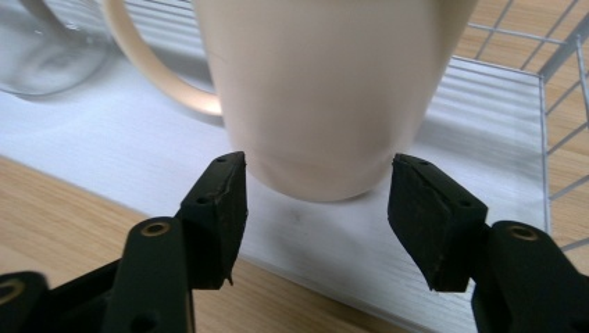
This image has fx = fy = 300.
How far does the camera sit from the cream mug near (327, 90)?
[A] 7.8 cm [B] 5.2 cm
[A] 7.8 cm
Compute the depth of the ribbed white shelf near (478, 104) in camera coordinates.
[A] 15.8 cm [B] 28.3 cm
[A] 15.8 cm
Which is closer: pixel (346, 179), pixel (286, 25)?
[A] pixel (346, 179) [B] pixel (286, 25)
[B] pixel (286, 25)
Between pixel (268, 40) and pixel (493, 65), what's closest to the camera?
[A] pixel (493, 65) [B] pixel (268, 40)
[B] pixel (268, 40)
Give me the range from the camera to pixel (378, 151).
[A] 5.4 cm [B] 9.5 cm
[B] 9.5 cm
What is the distance between the camera and pixel (368, 121)?
[A] 35.2 cm [B] 70.1 cm [C] 17.7 cm [D] 8.9 cm
[D] 8.9 cm
